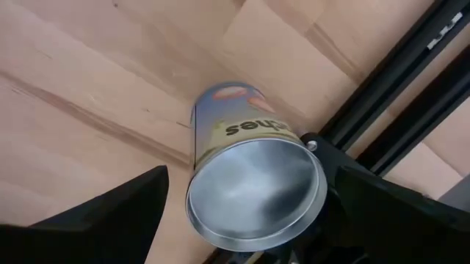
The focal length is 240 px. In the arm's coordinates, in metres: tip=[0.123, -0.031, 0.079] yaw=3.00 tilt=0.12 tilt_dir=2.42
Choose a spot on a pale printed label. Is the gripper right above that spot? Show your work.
Pale printed label: pixel (233, 120)
Spot straight below the gripper: (232, 107)
Error right in the image ≈ -0.006 m
Error up in the image ≈ 0.016 m, ignoring height (the point only appears below the landing spot because of the viewpoint)
Image right, in the arm's axes = (cos(yaw), sin(yaw)) = (cos(3.00), sin(3.00)) = (-0.990, 0.141)
Image up, in the arm's axes = (-sin(yaw), cos(yaw)) = (-0.141, -0.990)
Move = error right · image right + error up · image up = -0.006 · (-0.990, 0.141) + 0.016 · (-0.141, -0.990) = (0.004, -0.017) m
New position = tip + move = (0.123, -0.031) + (0.004, -0.017) = (0.127, -0.048) m
Length of the move = √(0.004² + (-0.017)²) = 0.017 m
Lined up (within 0.02 m)? 0.017 < 0.02, so yes
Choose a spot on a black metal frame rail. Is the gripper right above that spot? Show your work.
Black metal frame rail: pixel (401, 73)
Spot straight below the gripper: (232, 107)
Error right in the image ≈ 0.136 m
Error up in the image ≈ 0.028 m
Image right, in the arm's axes = (cos(yaw), sin(yaw)) = (cos(3.00), sin(3.00)) = (-0.990, 0.141)
Image up, in the arm's axes = (-sin(yaw), cos(yaw)) = (-0.141, -0.990)
Move = error right · image right + error up · image up = 0.136 · (-0.990, 0.141) + 0.028 · (-0.141, -0.990) = (-0.139, -0.009) m
New position = tip + move = (0.123, -0.031) + (-0.139, -0.009) = (-0.016, -0.040) m
Length of the move = √((-0.139)² + (-0.009)²) = 0.139 m
Lined up (within 0.02 m)? 0.139 ≥ 0.02, so no
